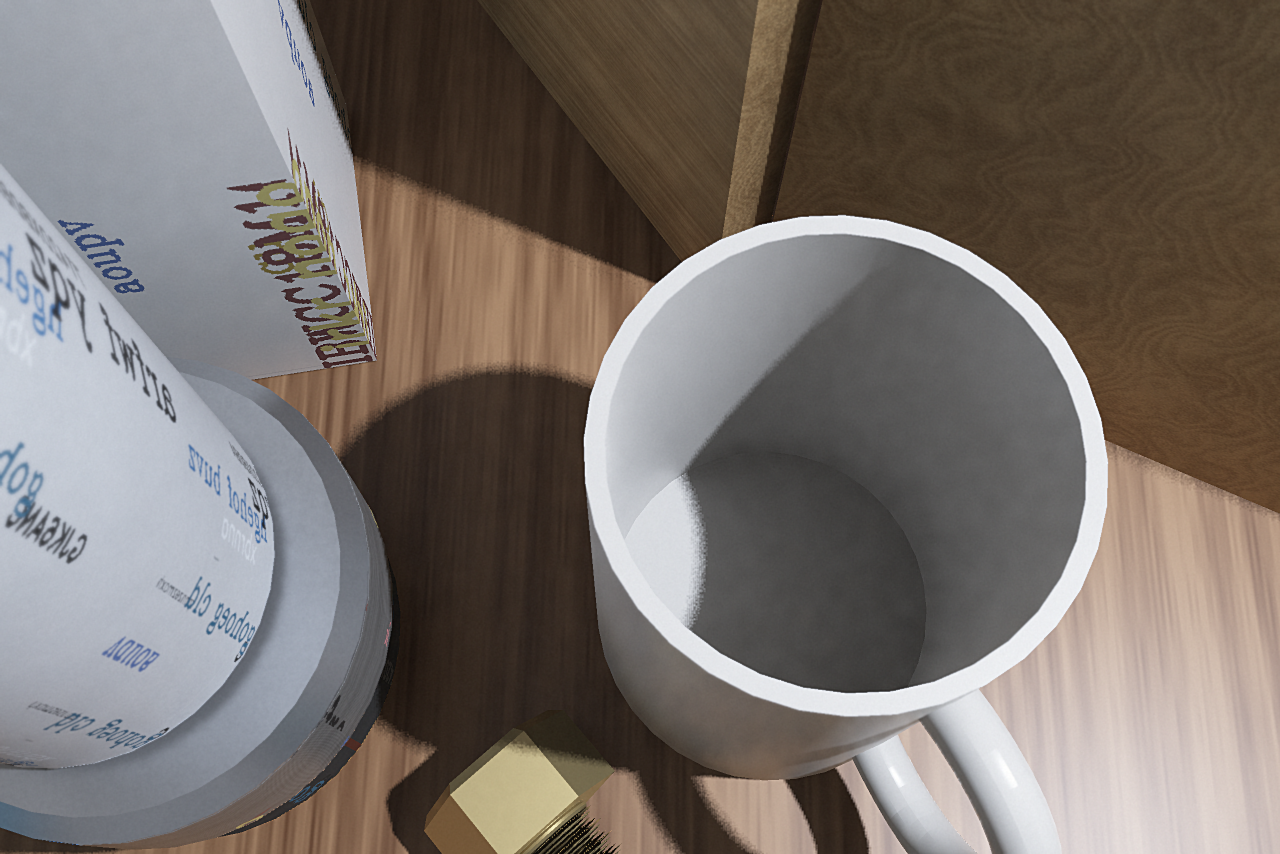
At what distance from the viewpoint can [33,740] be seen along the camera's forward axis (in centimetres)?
19.0

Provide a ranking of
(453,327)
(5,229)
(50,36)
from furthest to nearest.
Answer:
(453,327), (50,36), (5,229)

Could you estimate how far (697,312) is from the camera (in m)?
0.219

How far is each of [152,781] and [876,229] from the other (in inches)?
5.68

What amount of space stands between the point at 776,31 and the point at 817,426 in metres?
0.091

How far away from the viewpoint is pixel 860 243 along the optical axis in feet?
0.685

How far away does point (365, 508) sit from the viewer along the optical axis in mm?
252

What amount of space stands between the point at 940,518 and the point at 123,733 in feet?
0.517

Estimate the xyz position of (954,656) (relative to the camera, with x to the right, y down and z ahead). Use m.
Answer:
(0.057, 0.042, 0.248)

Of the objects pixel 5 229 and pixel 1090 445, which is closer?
pixel 5 229

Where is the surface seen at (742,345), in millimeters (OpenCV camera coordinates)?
(18, -15, 245)

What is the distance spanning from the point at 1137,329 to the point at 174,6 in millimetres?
183

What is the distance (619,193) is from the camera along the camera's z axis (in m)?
0.334

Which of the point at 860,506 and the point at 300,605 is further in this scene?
the point at 860,506

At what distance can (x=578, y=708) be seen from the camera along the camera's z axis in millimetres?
294

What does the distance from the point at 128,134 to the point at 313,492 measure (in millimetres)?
66

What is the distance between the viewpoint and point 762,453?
309mm

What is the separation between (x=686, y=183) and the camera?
29.1 cm

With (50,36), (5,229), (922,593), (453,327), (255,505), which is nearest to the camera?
(5,229)

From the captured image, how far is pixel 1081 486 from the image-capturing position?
0.196m

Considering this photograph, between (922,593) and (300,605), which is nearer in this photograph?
(300,605)

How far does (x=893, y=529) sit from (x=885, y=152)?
9.1 centimetres

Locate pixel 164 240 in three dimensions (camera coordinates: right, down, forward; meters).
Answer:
(-0.087, -0.034, 0.250)
